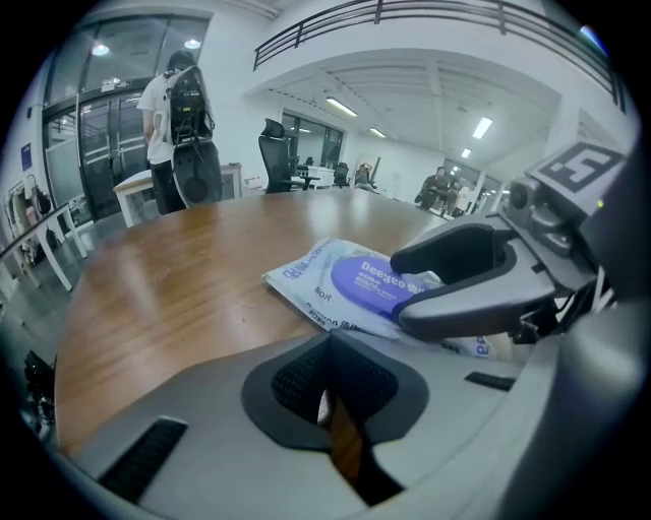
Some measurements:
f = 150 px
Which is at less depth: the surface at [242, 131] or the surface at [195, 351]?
The surface at [195, 351].

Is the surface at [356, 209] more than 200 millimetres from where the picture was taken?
Yes.

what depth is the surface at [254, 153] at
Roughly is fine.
3251 millimetres.

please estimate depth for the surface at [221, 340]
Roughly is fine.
91 millimetres.

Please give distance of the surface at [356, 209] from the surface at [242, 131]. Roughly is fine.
4206 millimetres.

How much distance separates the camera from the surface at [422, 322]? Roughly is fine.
75 millimetres.

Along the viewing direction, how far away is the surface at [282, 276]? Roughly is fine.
132 millimetres.

